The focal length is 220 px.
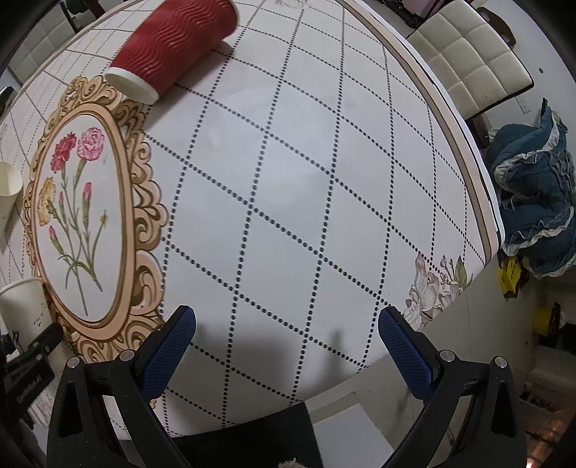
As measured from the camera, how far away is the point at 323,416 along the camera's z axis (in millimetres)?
813

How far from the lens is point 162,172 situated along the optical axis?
0.150 meters

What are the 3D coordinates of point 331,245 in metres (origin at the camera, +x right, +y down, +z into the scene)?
(0.034, 0.001, 0.167)

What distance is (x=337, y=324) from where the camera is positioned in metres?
0.167

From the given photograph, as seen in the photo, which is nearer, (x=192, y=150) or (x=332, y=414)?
(x=192, y=150)

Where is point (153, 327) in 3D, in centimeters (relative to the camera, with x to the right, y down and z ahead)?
(-10.8, 6.7, 14.7)

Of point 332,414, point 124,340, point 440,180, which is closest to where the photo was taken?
point 124,340

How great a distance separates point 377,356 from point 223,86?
11.08 inches

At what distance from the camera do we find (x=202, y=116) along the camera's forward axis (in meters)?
0.154

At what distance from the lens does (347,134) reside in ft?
0.563

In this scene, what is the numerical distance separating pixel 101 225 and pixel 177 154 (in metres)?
0.092

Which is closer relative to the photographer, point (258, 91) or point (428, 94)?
point (258, 91)

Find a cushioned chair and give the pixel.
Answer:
[468, 50]

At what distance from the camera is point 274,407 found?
0.158 metres

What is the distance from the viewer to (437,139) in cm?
19.0

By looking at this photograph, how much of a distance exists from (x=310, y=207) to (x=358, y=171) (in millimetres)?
54

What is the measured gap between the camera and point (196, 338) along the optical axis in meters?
0.152

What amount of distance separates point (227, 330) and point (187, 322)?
6.0 centimetres
